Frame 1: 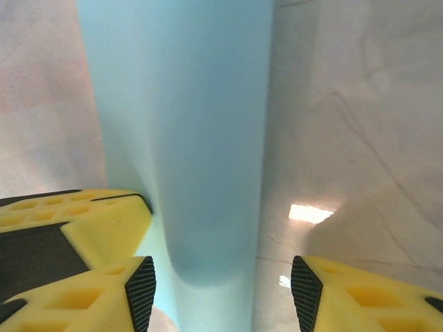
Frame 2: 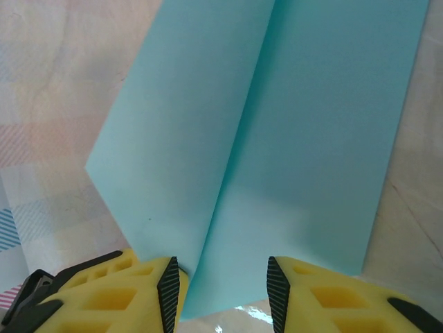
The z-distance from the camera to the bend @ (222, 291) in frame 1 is 12.6cm.
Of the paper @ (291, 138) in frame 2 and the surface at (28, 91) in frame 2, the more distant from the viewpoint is the surface at (28, 91) in frame 2.
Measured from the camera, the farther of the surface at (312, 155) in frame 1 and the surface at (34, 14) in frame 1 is the surface at (34, 14) in frame 1.
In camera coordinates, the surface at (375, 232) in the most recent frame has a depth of 8.5cm.
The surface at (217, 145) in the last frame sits 11.4cm from the camera.
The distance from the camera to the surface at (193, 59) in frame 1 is 8.8cm.
